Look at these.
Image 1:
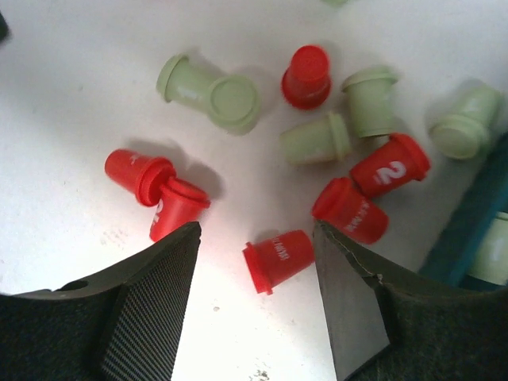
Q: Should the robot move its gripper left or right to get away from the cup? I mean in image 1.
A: Left
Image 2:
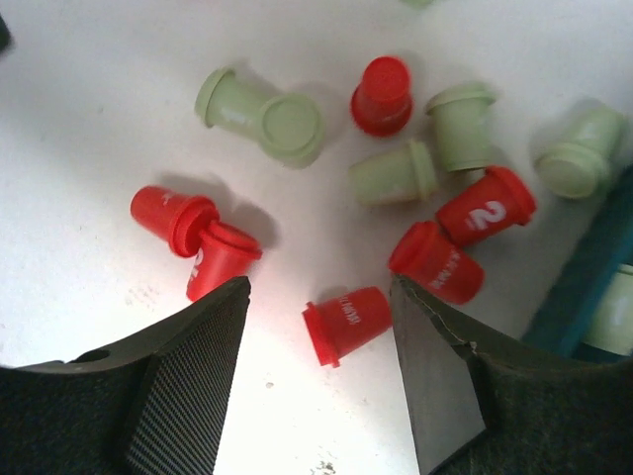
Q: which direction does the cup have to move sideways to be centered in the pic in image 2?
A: Left
